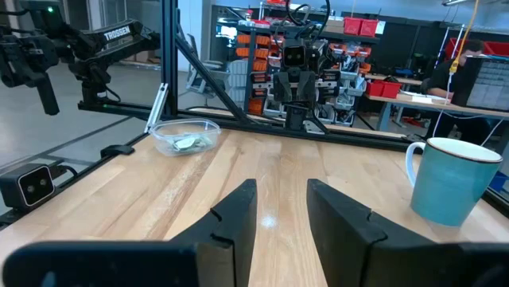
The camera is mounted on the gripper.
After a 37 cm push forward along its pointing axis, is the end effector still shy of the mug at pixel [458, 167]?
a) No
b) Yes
a) No
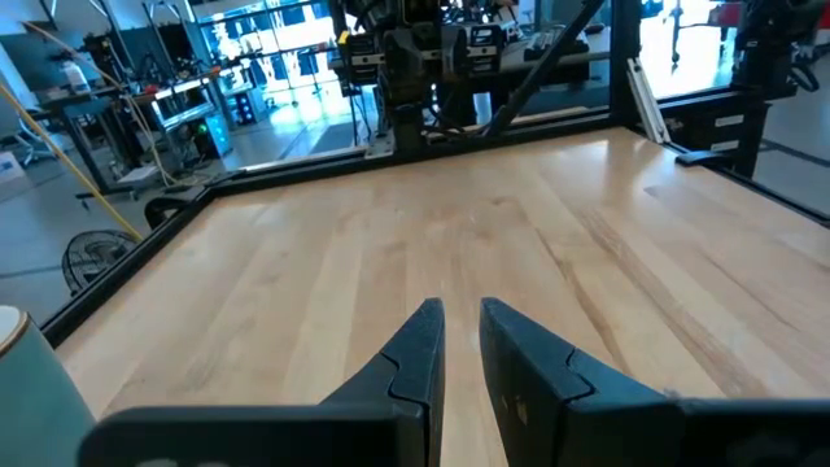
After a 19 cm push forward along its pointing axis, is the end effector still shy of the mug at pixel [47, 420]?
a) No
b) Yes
a) No
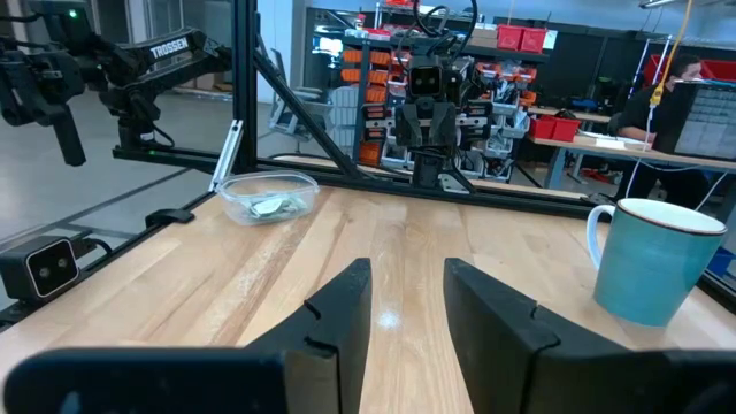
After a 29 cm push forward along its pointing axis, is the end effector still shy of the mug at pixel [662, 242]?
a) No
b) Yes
a) No
